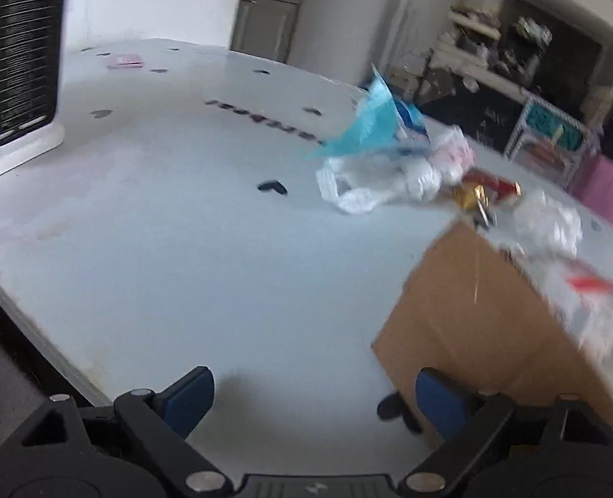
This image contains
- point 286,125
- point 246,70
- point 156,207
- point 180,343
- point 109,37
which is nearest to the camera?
point 180,343

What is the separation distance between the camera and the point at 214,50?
76.1cm

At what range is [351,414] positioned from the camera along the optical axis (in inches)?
6.62

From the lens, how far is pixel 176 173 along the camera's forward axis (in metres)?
0.305

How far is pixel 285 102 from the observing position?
0.527 meters

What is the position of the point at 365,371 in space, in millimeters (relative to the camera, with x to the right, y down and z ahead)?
(32, 66, 191)

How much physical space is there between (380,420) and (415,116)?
336mm

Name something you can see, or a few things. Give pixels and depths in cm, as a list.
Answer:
- pale table (142, 246): 22.7 cm
- cardboard box (491, 321): 12.7 cm

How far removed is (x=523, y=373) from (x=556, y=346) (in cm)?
1.7

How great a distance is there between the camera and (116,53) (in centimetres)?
65.7

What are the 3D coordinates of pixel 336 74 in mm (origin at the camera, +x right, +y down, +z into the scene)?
(177, -1095, 2133)

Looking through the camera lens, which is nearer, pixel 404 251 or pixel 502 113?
pixel 404 251

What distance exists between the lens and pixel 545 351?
0.348 feet

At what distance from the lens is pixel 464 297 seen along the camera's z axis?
138 mm

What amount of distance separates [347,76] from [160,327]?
7.442 feet

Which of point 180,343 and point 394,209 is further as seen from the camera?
point 394,209

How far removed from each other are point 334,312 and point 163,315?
3.91 inches

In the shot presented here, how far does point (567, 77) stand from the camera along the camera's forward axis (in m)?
1.772
